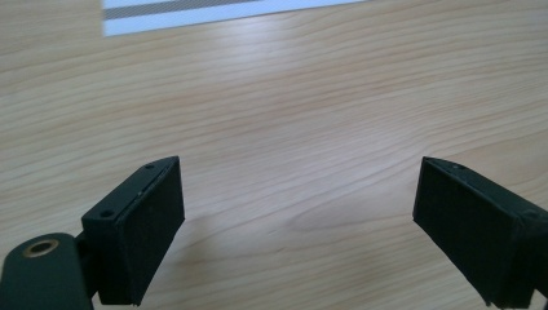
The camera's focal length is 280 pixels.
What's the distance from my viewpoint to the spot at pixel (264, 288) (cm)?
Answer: 10.9
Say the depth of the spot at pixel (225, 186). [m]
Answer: 0.125
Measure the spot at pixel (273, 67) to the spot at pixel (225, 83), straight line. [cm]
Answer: 2.9
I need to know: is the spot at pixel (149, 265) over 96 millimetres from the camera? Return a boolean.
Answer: False
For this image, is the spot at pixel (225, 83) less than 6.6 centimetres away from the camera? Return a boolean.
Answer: False
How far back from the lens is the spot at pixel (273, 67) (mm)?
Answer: 159
